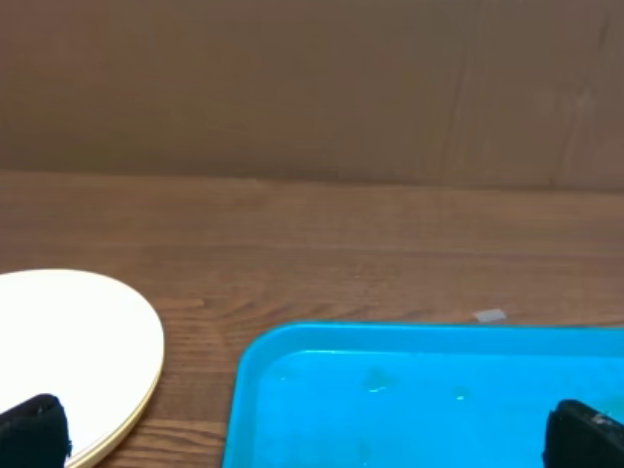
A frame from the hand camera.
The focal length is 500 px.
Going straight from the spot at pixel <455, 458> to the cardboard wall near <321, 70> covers 42 cm.
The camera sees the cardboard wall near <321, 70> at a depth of 55 cm.
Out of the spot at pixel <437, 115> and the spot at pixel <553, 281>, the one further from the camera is the spot at pixel <437, 115>.
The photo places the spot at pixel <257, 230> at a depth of 50 cm.
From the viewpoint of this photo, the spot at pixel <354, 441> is 28 cm away.
